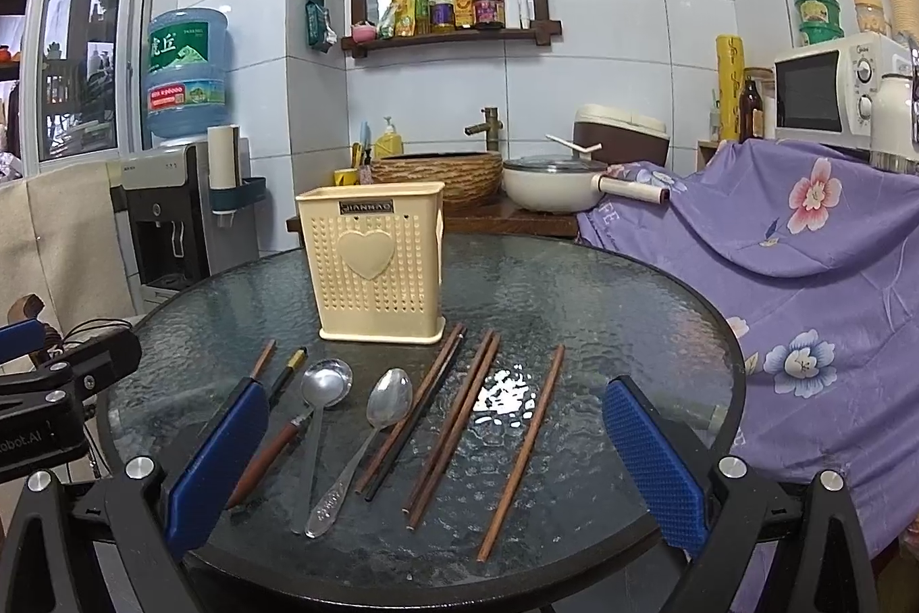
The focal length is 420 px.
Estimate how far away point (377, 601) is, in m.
0.152
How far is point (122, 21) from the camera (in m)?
0.910
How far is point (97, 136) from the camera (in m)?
0.955
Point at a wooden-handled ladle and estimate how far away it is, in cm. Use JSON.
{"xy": [319, 397], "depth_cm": 32.3}
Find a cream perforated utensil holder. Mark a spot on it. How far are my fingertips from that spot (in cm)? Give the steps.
Where the fingertips would meet: at (436, 374), depth ≈ 12.9 cm
Cream perforated utensil holder: at (377, 272), depth ≈ 40.9 cm
Ahead = object depth - fingertip depth = 40.9 - 12.9 = 28.0 cm
Right of the fingertips ≈ -5.6 cm
Down from the fingertips ≈ -2.3 cm
Total distance = √(ahead² + right² + down²) = √(28.0² + (-5.6)² + (-2.3)²) = 28.6 cm
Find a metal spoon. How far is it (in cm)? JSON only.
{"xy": [377, 418], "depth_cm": 30.3}
